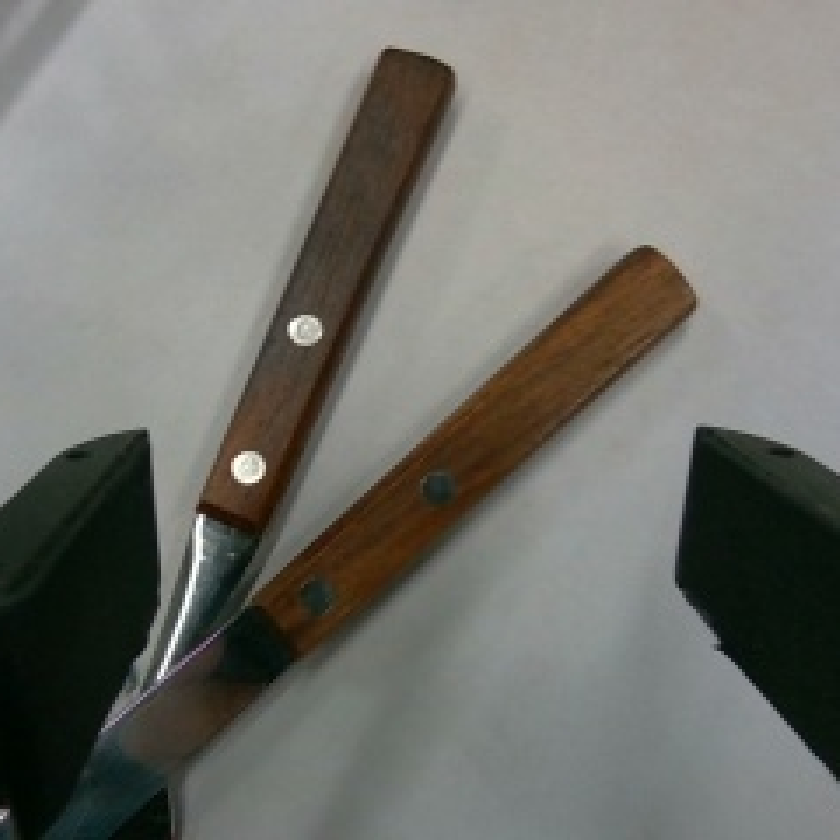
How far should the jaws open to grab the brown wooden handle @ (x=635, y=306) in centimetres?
Approximately 1.3 cm.
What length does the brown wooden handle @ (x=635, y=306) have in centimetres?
Approximately 9.5 cm.
